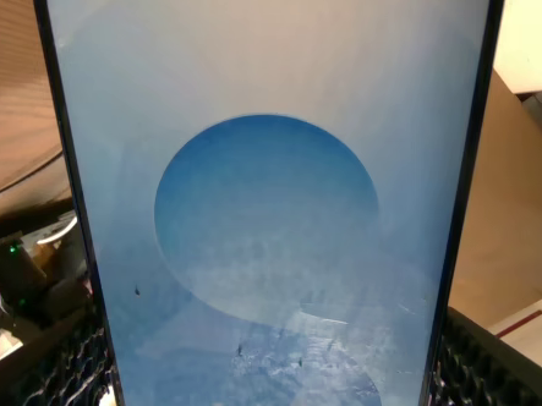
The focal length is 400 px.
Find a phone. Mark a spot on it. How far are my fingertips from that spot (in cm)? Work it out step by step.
Where the fingertips would meet: at (267, 327), depth ≈ 9.5 cm
Phone: at (269, 88), depth ≈ 6.7 cm
Ahead = object depth - fingertip depth = 6.7 - 9.5 = -2.8 cm
Right of the fingertips ≈ 0.1 cm
Down from the fingertips ≈ -5.0 cm
Total distance = √(ahead² + right² + down²) = √((-2.8)² + 0.1² + (-5.0)²) = 5.7 cm
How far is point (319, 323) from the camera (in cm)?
8.4
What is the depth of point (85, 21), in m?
0.064
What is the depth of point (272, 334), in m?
0.085
